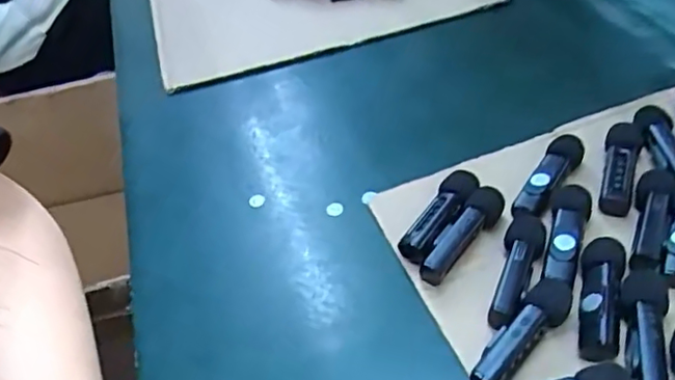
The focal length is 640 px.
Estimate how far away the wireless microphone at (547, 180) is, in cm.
35.6
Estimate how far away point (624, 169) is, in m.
0.354
